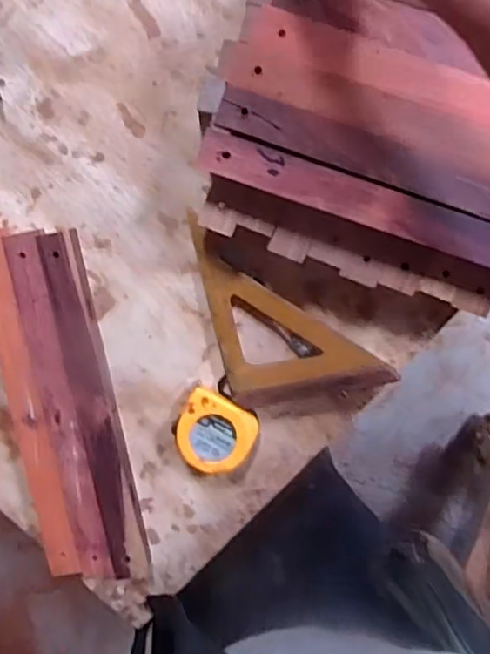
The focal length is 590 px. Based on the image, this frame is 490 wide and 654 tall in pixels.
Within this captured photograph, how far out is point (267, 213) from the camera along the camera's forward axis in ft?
1.515

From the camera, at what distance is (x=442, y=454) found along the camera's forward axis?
1.332 meters

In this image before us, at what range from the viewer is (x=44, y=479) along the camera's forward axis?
53.5 centimetres

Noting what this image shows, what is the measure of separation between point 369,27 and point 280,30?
0.061m

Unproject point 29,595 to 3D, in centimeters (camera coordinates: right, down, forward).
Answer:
(-53.3, 65.1, 146.6)

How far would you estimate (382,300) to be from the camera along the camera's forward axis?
54.4 cm

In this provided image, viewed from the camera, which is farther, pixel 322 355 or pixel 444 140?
pixel 322 355

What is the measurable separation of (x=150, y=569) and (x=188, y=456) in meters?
0.138

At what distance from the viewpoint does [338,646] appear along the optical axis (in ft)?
1.471

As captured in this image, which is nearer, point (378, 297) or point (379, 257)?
point (379, 257)

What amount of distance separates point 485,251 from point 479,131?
0.084 meters

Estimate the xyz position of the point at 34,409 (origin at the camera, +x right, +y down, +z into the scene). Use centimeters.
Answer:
(-19.0, 7.4, 52.1)

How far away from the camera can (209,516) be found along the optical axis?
580 millimetres

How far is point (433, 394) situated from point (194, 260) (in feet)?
3.062

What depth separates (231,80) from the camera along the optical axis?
40.9 centimetres

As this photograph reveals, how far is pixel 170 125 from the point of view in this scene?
499 millimetres

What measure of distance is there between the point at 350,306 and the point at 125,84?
281 millimetres

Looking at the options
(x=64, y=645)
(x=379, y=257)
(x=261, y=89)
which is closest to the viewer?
(x=261, y=89)

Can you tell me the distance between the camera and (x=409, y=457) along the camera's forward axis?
1317 millimetres

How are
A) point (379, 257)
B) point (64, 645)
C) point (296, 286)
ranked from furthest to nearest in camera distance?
point (64, 645) → point (296, 286) → point (379, 257)

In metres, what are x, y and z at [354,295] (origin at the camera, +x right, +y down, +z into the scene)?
(0.097, -0.030, 0.540)

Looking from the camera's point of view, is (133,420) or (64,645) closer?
(133,420)

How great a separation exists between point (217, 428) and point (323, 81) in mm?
301
